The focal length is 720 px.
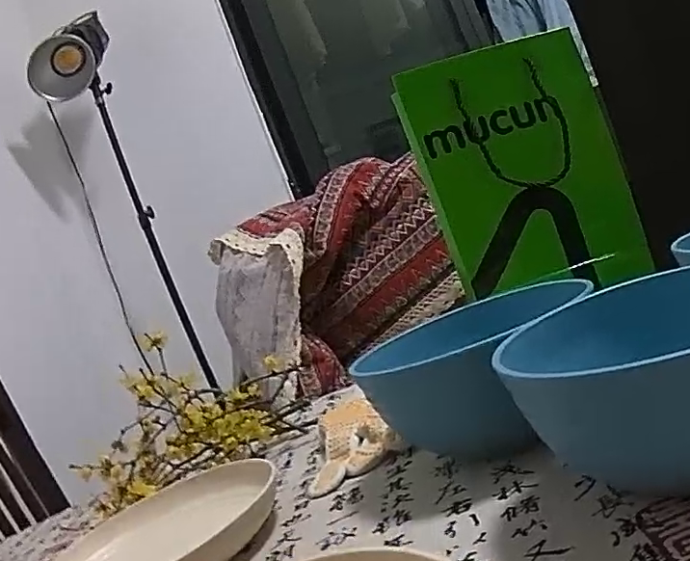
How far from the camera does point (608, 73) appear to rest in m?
0.612

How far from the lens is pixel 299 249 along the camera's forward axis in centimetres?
112.9

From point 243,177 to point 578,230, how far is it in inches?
60.59

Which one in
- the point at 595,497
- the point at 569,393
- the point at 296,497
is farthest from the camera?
the point at 296,497

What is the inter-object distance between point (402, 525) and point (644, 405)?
0.555 ft

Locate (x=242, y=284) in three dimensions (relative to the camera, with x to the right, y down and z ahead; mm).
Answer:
(-175, 3, 1229)

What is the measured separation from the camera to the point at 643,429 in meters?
0.228

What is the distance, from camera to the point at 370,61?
7.150 feet

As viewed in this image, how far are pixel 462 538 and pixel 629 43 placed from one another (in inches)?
19.16

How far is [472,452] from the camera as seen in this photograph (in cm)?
38.5

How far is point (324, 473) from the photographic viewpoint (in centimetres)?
48.1

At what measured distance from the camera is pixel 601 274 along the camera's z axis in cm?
63.9

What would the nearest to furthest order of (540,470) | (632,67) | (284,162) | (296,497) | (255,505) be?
1. (540,470)
2. (255,505)
3. (296,497)
4. (632,67)
5. (284,162)

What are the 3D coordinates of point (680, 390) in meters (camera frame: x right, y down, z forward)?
(0.109, 0.033, 0.214)

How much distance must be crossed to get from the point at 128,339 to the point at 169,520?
5.437 ft

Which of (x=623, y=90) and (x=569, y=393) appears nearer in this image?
(x=569, y=393)

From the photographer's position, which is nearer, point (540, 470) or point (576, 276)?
point (540, 470)

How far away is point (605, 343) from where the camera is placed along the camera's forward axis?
34.6cm

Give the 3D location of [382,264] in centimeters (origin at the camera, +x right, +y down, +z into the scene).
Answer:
(6.1, -2.7, 121.2)

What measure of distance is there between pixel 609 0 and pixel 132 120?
170.1 cm

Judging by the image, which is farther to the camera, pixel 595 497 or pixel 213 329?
pixel 213 329

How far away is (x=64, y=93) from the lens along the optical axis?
1.755m

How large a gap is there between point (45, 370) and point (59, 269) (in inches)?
14.00
